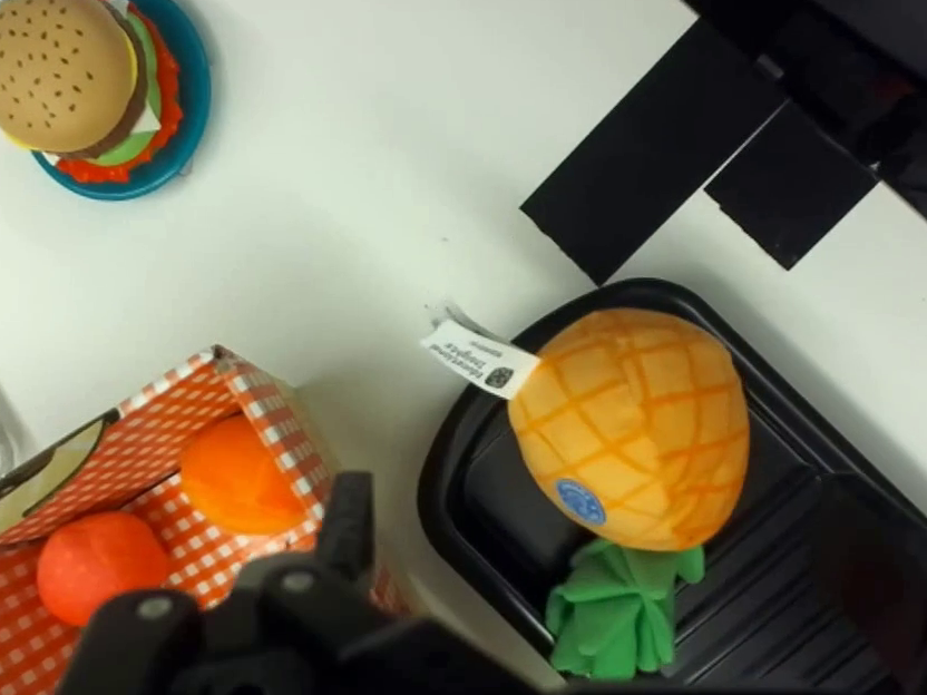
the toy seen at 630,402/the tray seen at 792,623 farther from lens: The tray
